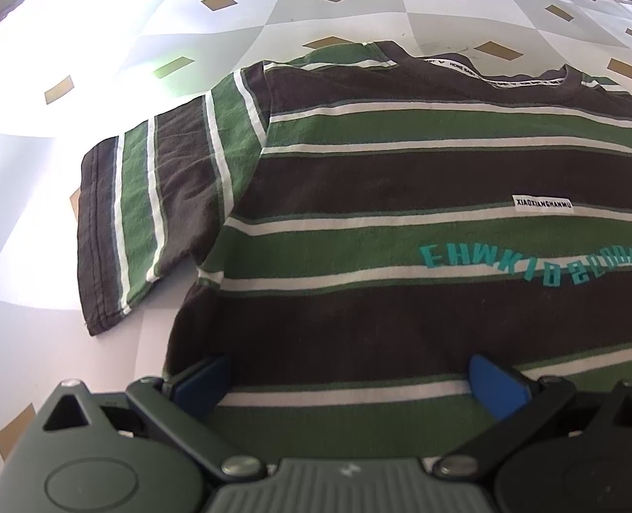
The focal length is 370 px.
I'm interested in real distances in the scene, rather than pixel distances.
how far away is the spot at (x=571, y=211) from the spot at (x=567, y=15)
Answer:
47.7 cm.
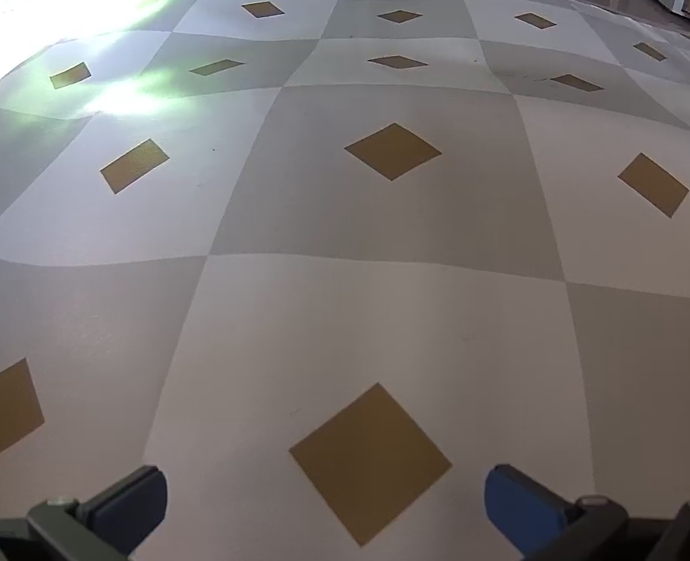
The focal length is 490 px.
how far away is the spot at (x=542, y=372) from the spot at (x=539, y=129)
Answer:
19.1 cm.
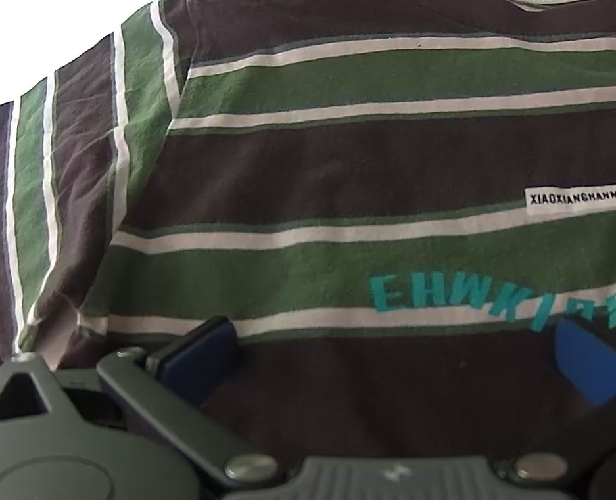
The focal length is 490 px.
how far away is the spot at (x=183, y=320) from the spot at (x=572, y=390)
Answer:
12.0 cm.
